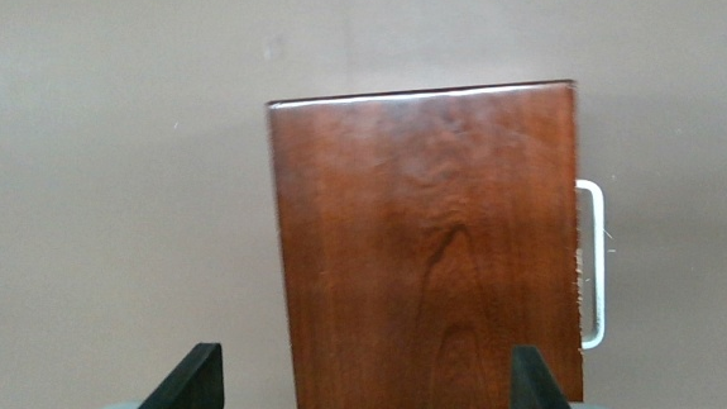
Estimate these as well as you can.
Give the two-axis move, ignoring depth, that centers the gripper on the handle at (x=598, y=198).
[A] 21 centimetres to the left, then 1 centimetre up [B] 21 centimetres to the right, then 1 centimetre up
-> B
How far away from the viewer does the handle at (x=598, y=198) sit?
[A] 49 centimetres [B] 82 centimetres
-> A
